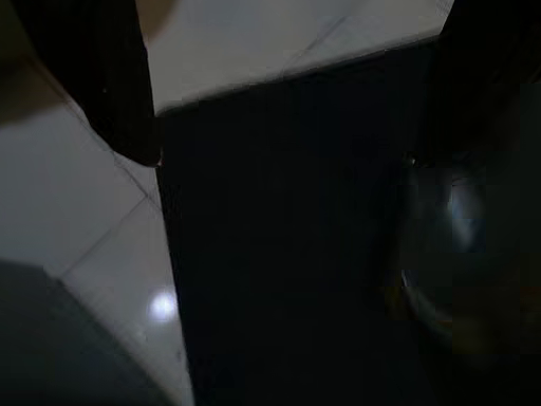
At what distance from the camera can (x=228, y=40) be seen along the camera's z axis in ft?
2.699

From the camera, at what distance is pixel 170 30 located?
83.5 centimetres

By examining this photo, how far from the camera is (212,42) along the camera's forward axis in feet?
2.709

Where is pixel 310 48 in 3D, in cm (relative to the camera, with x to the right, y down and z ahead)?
(7.5, -29.7, 81.0)

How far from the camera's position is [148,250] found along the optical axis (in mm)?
663

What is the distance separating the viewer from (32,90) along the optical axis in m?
0.805

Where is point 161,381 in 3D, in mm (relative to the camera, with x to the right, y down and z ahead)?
(-159, 259, 596)

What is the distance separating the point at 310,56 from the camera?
0.802 m

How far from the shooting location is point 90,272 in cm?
65.0

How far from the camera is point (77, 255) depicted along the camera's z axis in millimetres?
662

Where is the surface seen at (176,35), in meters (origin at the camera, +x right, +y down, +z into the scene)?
(-0.187, -0.334, 0.828)

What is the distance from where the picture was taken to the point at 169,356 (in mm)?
616

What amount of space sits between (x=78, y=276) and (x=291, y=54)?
1.818 feet
